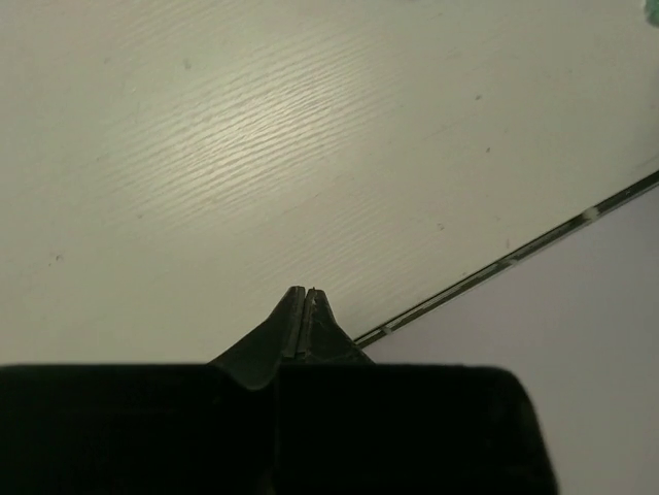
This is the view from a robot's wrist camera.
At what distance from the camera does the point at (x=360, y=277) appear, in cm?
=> 26.0 cm
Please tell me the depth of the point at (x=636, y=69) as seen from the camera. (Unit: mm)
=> 268 mm
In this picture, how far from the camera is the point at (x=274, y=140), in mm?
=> 253 mm
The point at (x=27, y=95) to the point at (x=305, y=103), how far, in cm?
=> 16.7 cm
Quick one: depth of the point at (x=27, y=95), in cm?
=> 24.0 cm
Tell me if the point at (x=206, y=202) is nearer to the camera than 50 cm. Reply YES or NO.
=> YES
